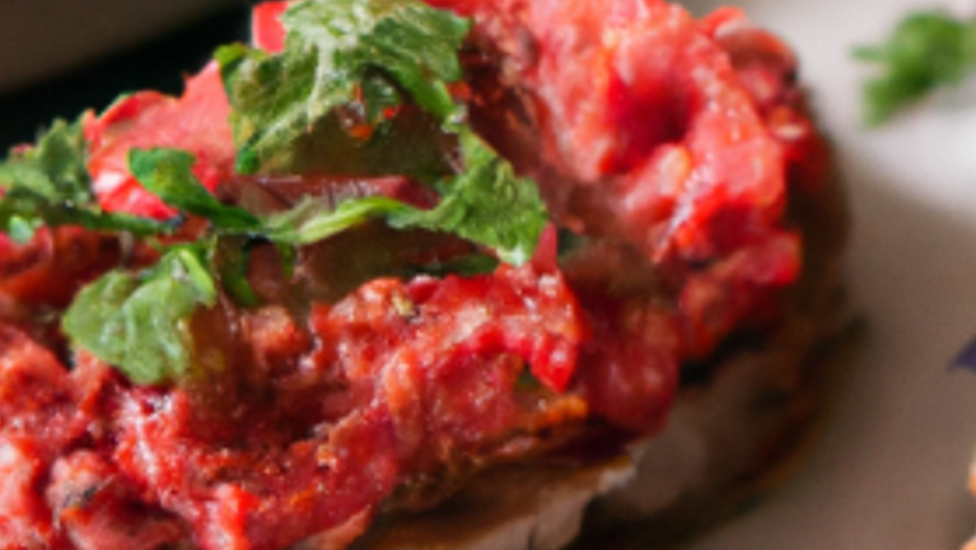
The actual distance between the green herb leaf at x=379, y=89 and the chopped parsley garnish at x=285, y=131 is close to 0.8 cm.
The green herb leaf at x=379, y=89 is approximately 2.3 cm in width.
